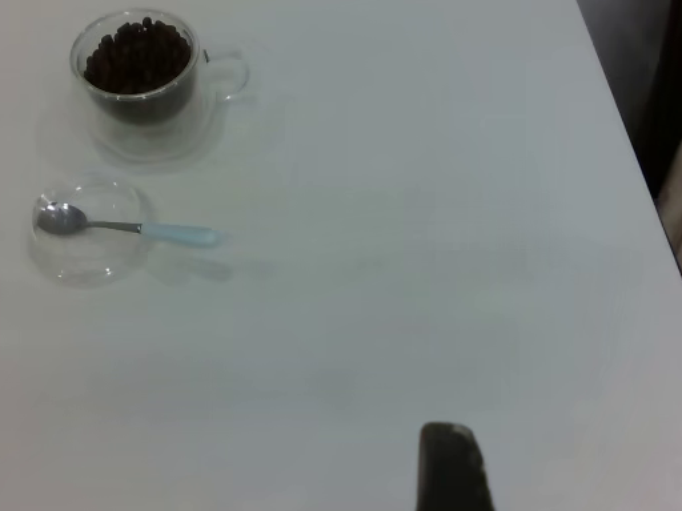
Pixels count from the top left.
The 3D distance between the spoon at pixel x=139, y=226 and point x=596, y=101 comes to 360 millimetres.
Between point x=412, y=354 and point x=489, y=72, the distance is 260 millimetres.
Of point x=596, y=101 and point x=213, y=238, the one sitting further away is point x=596, y=101.
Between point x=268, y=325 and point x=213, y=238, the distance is 68 millimetres.
